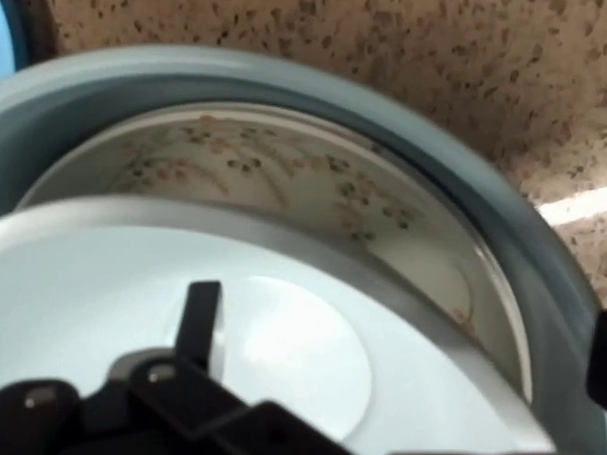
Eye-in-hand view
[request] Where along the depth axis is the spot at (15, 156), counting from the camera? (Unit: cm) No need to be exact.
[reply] 20
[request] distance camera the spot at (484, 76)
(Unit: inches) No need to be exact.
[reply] 9
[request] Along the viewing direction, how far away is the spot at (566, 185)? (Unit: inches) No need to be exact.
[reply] 9
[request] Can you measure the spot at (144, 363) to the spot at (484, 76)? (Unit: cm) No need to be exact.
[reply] 17
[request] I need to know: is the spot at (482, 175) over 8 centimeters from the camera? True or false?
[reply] true
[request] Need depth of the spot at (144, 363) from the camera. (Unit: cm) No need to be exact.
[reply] 12
